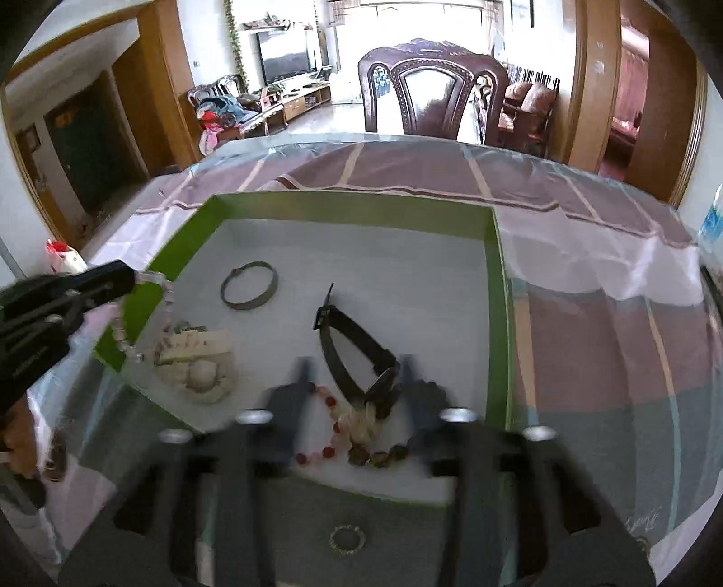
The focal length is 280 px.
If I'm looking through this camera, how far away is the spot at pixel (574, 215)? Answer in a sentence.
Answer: The estimated depth of the spot at pixel (574, 215) from the camera is 30.3 centimetres.
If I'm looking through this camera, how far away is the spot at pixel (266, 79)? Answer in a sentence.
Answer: The estimated depth of the spot at pixel (266, 79) from the camera is 299.4 centimetres.
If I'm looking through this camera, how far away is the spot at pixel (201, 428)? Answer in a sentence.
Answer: The estimated depth of the spot at pixel (201, 428) from the camera is 17.2 centimetres.
